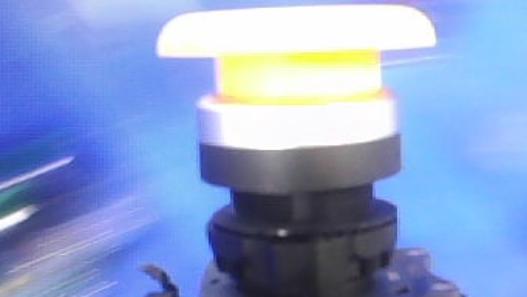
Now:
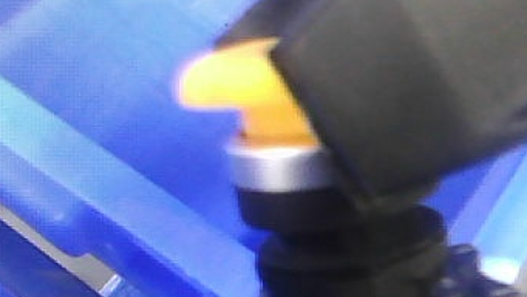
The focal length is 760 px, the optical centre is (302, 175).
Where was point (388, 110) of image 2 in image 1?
moved
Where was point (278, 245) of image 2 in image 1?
moved
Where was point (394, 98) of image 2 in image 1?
moved
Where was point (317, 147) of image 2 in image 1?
moved
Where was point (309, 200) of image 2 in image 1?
moved
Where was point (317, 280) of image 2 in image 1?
moved
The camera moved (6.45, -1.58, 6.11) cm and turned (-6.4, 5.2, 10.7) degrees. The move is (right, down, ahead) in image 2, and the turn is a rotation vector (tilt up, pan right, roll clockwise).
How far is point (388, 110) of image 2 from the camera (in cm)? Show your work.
Match in image 1: it moved, so can't triangulate
Estimated depth ~ 11.1 cm
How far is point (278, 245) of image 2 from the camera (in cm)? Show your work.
Match in image 1: it moved, so can't triangulate
Estimated depth ~ 12.3 cm
